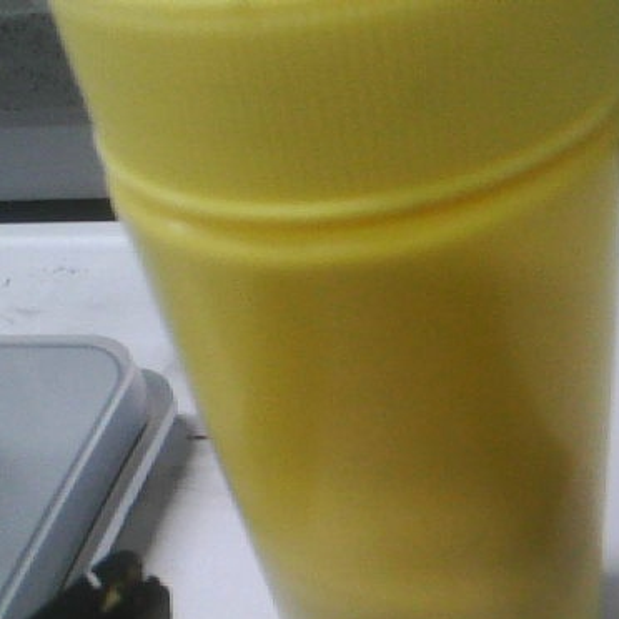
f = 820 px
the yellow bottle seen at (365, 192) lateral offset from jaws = 0.4 centimeters left
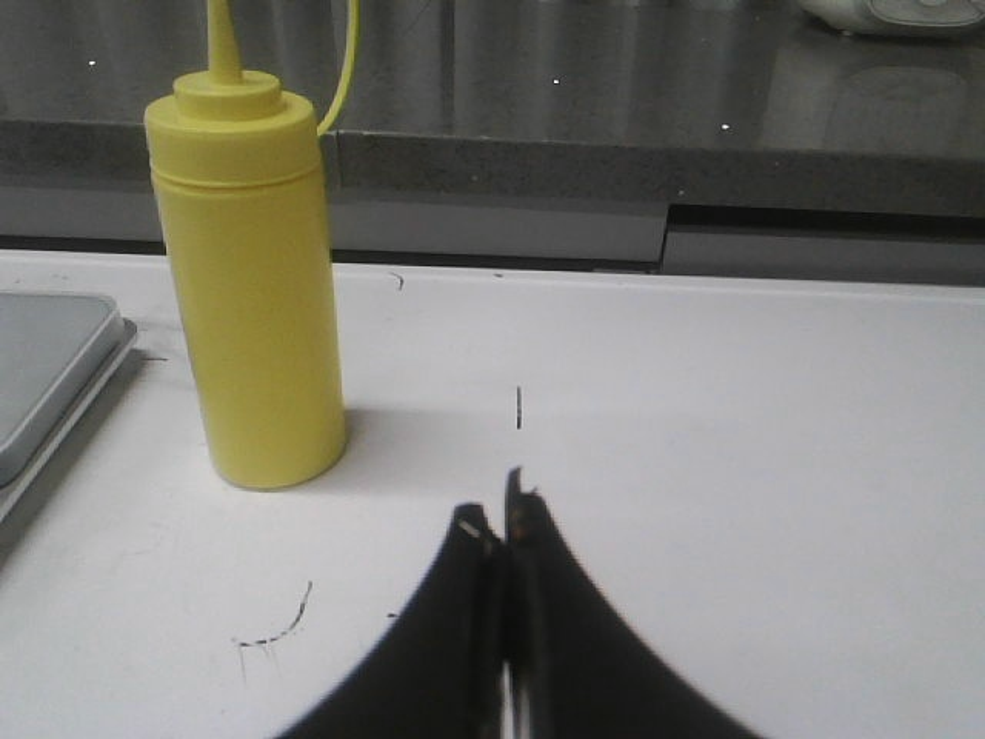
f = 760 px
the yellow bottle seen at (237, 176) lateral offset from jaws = 9.2 centimeters left
